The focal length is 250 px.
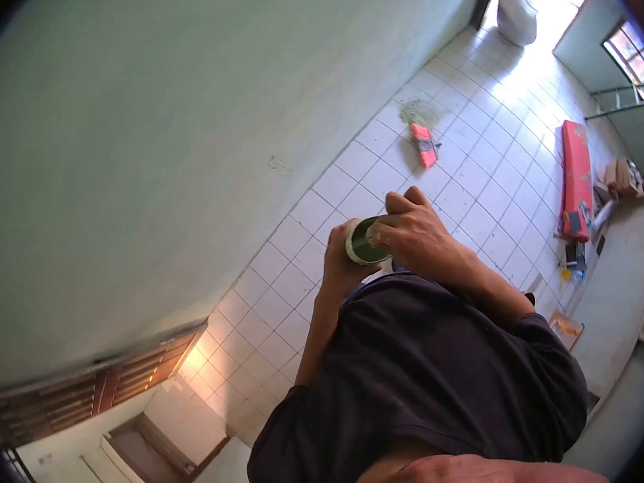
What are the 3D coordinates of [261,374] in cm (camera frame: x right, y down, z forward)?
(-42.4, 94.4, 154.4)

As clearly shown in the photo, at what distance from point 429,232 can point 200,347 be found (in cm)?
193.7

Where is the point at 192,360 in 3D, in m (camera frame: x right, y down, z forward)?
(-1.054, 0.975, 1.663)

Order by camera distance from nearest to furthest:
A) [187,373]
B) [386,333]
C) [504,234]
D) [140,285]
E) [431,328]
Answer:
[431,328] < [386,333] < [140,285] < [504,234] < [187,373]

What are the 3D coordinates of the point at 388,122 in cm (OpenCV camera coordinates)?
(44.3, -78.4, 146.4)

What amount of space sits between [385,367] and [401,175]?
1.378m

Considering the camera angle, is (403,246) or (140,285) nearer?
(403,246)

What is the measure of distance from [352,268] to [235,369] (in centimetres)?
162.1

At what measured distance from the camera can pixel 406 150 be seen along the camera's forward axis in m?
1.446

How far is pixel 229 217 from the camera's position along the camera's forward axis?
136.1 cm

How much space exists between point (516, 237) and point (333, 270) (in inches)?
58.85

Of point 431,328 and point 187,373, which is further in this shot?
point 187,373

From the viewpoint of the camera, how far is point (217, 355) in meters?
1.620

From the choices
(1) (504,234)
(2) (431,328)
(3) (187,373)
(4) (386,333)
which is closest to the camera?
(2) (431,328)

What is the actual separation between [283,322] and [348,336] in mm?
1264

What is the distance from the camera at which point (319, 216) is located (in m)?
1.533

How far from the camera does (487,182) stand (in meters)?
1.314

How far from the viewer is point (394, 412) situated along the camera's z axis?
183mm

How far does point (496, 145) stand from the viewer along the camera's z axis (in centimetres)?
130.9

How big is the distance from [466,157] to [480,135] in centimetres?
24.2

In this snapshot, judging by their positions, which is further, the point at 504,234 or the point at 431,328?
the point at 504,234

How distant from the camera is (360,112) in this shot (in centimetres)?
134.2

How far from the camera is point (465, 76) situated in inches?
54.61
